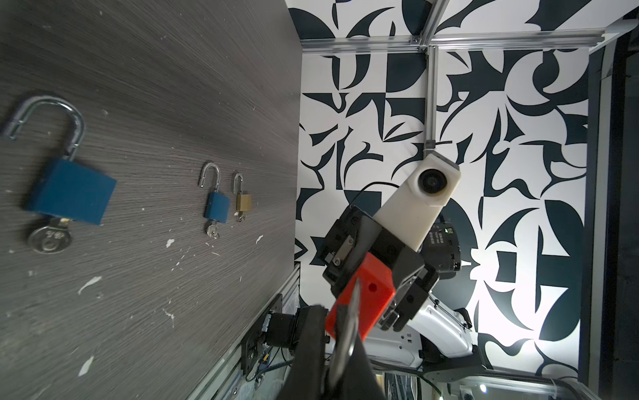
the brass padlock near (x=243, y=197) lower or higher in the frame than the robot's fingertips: higher
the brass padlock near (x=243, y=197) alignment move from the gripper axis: left: 0.142 m, down: 0.096 m
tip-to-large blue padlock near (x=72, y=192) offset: left: 0.172 m, up: 0.019 m, forward: 0.076 m
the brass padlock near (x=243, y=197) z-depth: 0.389 m
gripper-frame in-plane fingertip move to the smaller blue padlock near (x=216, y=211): left: 0.152 m, down: 0.076 m
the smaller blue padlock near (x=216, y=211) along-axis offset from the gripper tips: 0.208 m
